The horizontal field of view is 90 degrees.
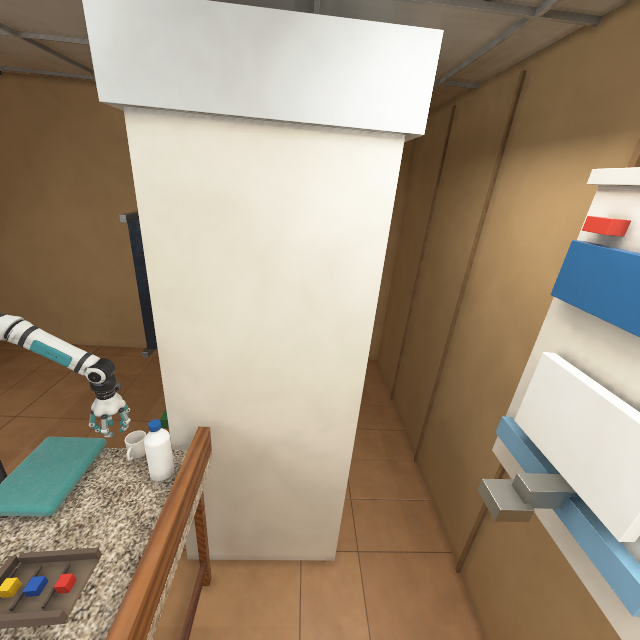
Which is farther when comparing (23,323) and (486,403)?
(486,403)

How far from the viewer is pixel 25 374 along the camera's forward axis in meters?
3.22

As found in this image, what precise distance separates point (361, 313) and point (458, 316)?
1.11 metres

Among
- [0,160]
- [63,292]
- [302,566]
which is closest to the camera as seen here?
[302,566]

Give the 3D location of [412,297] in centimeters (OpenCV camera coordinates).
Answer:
(84.0, -20.4, 286.9)

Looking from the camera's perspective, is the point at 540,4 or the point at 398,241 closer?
the point at 540,4

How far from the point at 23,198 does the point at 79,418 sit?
7.465 ft

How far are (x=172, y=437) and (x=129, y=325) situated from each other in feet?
9.28

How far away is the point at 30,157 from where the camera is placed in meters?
3.00

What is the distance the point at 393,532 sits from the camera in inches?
80.88

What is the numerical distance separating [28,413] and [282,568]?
100.89 inches

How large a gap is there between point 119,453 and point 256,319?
0.86 m

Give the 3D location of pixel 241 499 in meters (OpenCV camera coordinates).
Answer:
(-0.405, 0.925, 1.628)

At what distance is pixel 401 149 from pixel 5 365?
437.9cm

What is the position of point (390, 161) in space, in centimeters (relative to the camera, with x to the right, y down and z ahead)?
(22.7, -51.0, 101.6)

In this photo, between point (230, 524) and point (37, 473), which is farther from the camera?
point (230, 524)

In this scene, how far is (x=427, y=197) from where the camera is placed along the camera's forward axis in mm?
2704

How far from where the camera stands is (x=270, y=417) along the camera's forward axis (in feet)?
4.66

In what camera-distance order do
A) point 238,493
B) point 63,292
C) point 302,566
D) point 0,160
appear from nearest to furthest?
point 238,493, point 302,566, point 0,160, point 63,292

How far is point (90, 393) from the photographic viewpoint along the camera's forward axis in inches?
119.54

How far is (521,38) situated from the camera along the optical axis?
1369 millimetres

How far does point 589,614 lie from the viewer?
106.7 centimetres

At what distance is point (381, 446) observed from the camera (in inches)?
107.24
